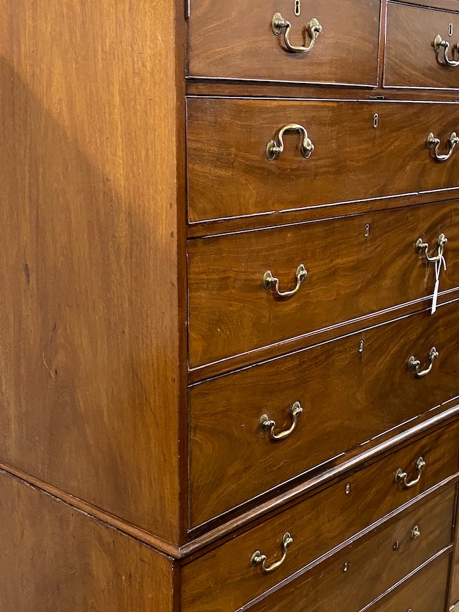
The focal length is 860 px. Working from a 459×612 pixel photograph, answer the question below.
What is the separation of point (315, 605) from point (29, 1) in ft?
3.83

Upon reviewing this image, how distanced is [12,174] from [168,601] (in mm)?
715

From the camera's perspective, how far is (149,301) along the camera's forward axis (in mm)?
1241

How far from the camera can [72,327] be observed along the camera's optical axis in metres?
1.37

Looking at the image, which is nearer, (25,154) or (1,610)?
(25,154)

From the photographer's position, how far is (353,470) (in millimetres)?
1663

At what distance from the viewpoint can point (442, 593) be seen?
6.89ft

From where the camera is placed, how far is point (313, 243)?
1433mm

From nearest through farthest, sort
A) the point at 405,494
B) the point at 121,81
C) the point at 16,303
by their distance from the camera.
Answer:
the point at 121,81
the point at 16,303
the point at 405,494

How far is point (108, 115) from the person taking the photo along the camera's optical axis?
1.23m

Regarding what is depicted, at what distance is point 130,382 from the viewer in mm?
1298

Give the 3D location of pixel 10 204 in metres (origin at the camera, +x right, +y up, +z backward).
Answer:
(-0.35, 0.16, -1.42)

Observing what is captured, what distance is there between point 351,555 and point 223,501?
0.48 metres

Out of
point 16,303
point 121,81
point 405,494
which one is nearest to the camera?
point 121,81

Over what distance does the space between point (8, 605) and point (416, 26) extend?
1.33m

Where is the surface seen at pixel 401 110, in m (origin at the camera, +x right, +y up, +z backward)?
(0.31, 0.35, -1.57)

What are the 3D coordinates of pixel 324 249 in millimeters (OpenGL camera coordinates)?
(160, 93, -1458)

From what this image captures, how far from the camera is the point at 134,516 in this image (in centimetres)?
135

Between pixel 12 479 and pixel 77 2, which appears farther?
pixel 12 479

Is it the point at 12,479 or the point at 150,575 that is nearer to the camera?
the point at 150,575

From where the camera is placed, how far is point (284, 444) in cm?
147

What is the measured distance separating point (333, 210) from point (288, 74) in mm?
250

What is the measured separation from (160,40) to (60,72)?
207 millimetres
